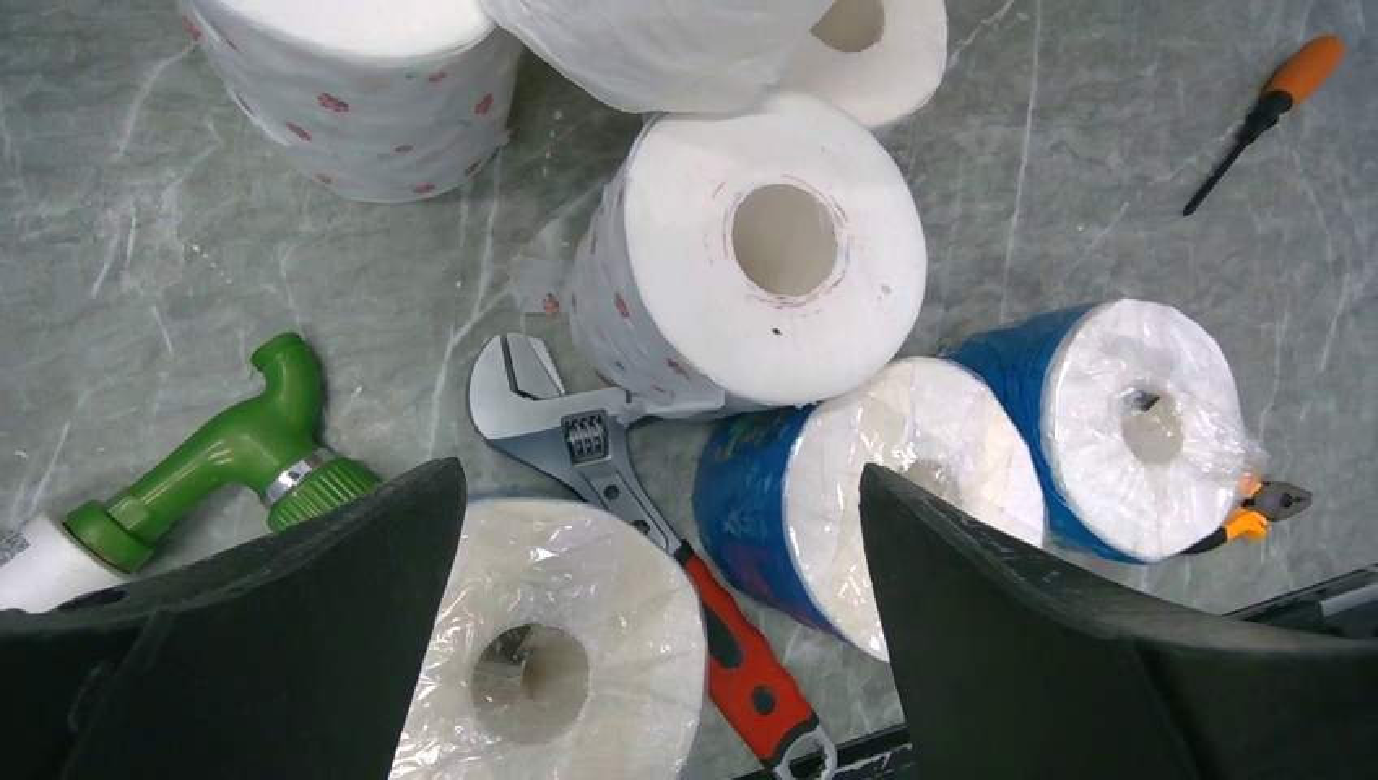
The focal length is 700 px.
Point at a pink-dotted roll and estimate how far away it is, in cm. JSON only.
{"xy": [371, 82], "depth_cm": 21.1}
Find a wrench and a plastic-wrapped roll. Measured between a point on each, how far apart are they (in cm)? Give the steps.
Wrench: at (558, 429), depth ≈ 30.5 cm
Plastic-wrapped roll: at (1107, 374), depth ≈ 28.4 cm
Offset in the image plane ≈ 22.9 cm
Depth offset = 30.5 - 28.4 = 2.1 cm
Distance = √(offset in the image plane² + depth offset²) = √(22.9² + 2.1²) = 23.0 cm
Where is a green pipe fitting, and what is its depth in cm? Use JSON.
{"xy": [255, 450], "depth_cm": 25.6}
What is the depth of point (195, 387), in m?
0.28
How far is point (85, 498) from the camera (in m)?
0.26
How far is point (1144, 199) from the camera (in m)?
0.45
